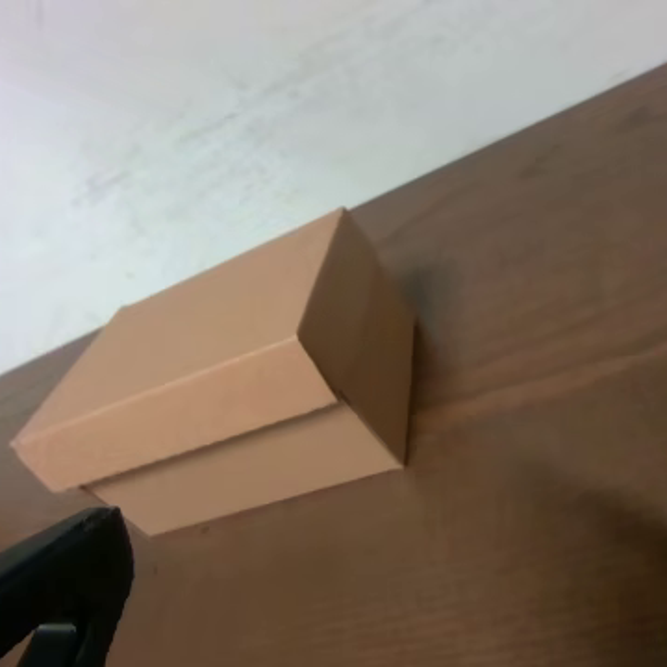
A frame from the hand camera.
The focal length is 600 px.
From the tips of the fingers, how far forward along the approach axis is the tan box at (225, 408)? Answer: 18.0 cm
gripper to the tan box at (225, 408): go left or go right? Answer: left
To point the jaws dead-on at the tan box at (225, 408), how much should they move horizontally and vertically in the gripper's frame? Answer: left: 9.3 cm, down: 8.6 cm
